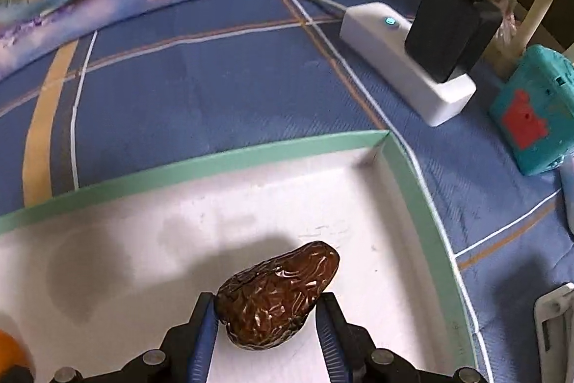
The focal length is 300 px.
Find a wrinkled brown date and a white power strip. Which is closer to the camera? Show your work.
Wrinkled brown date: at (264, 303), depth ~ 10.5 cm
White power strip: at (376, 31), depth ~ 17.6 cm
Compare the depths: 10.5 < 17.6
Closer to the camera: wrinkled brown date
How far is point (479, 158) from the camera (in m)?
0.17
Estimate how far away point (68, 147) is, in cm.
16.1
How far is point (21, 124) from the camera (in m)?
0.17
